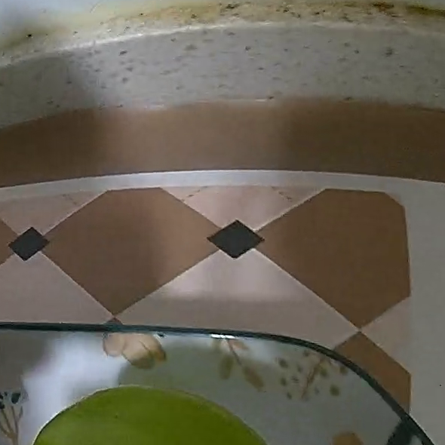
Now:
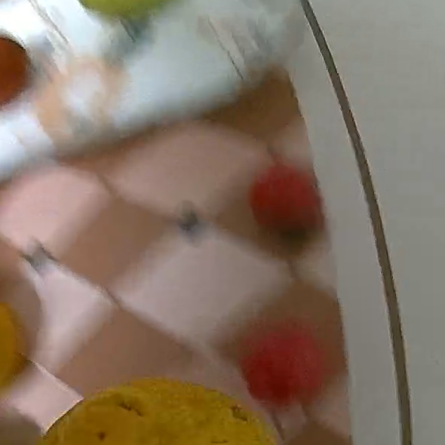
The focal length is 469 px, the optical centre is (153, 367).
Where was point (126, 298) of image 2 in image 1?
out of view
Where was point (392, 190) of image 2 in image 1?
out of view
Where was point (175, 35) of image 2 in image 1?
out of view
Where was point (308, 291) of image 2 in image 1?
out of view
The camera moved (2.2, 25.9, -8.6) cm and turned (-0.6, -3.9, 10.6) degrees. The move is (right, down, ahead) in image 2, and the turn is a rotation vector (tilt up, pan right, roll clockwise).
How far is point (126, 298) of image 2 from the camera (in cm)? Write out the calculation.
Same point in image 1: out of view, so can't triangulate
Estimated depth ~ 22.2 cm
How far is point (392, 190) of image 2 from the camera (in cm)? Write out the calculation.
Same point in image 1: out of view, so can't triangulate
Estimated depth ~ 18.0 cm
